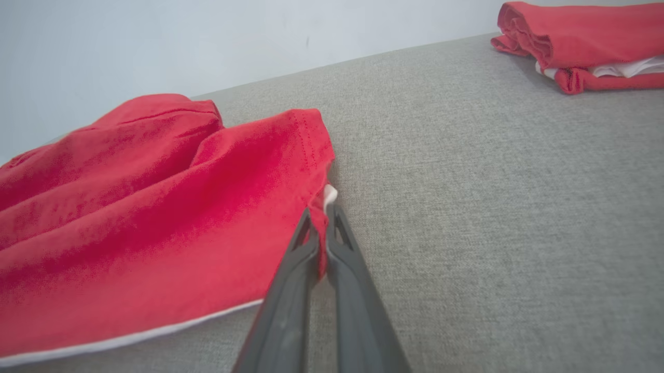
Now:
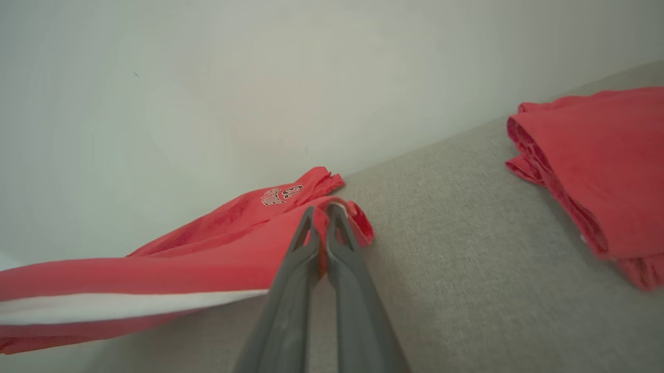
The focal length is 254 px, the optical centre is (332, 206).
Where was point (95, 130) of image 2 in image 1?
out of view
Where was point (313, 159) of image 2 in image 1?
[312, 52]
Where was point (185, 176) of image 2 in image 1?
[175, 43]
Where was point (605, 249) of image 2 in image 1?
[549, 65]
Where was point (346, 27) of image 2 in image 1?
out of view
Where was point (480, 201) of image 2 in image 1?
[466, 62]
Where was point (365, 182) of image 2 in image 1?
[368, 57]
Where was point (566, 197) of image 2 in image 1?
[531, 41]
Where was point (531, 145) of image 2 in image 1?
[515, 19]
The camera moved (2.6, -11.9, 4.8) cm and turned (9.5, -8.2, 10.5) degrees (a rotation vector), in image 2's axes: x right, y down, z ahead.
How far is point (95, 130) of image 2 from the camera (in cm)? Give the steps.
Match in image 1: out of view, so can't triangulate
Estimated depth ~ 48.7 cm
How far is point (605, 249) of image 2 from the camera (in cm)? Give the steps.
Match in image 1: (549, 65)
Lens distortion: too large to triangulate
Estimated depth ~ 11.5 cm
